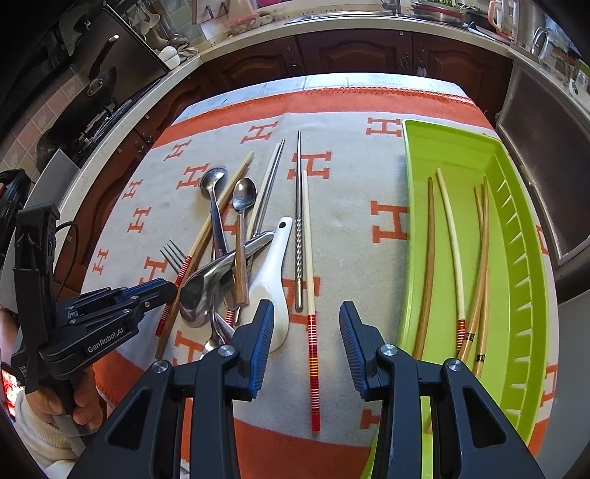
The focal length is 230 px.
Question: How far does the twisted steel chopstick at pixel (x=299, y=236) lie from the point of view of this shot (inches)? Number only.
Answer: 8.9

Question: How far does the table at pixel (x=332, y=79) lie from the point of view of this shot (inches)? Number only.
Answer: 15.7

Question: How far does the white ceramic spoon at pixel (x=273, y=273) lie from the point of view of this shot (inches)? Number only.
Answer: 8.1

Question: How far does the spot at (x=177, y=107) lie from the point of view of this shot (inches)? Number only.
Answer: 23.4

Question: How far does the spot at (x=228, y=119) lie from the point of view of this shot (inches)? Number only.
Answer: 15.2

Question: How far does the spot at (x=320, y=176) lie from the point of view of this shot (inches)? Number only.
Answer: 10.2

